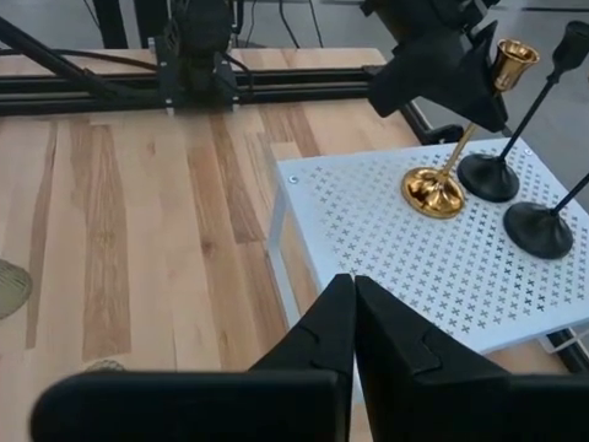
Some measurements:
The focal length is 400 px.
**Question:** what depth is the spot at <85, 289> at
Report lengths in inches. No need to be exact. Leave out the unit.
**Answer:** 18

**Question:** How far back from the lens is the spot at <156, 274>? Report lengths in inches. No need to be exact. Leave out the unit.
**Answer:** 19

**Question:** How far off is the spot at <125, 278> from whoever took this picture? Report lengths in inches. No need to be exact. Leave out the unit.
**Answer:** 19

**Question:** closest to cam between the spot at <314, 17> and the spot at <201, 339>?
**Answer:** spot at <201, 339>

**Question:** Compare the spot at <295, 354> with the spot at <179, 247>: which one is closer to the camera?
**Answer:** spot at <295, 354>

